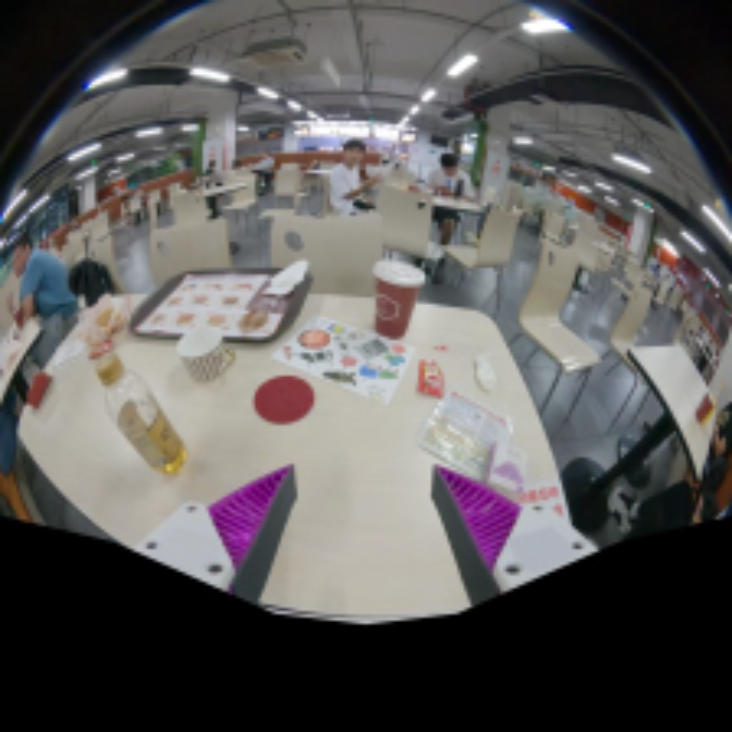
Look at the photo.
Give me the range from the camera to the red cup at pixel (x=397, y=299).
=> 0.466 m
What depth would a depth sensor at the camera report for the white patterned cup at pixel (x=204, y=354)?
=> 0.373 m
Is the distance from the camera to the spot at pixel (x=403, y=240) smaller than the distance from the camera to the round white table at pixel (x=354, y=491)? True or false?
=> False
